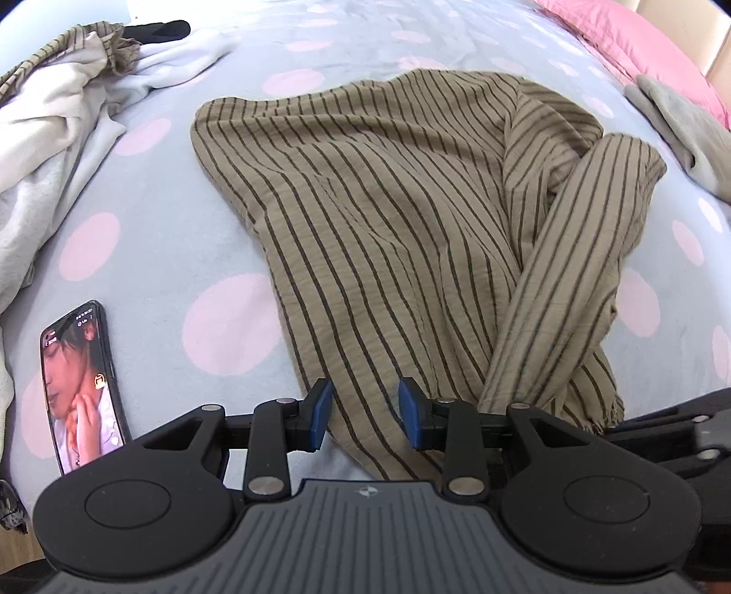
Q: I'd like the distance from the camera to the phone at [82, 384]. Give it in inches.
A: Looks like 6.6 inches.
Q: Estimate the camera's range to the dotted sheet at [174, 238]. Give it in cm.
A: 22.9 centimeters.
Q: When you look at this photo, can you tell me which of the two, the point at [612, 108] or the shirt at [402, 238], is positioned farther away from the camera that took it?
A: the point at [612, 108]
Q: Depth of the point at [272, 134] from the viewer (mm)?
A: The camera is 261 millimeters from the point at [272, 134].
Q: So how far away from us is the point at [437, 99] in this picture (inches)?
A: About 11.5 inches.
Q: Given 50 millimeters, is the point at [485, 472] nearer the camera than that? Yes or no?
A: No.
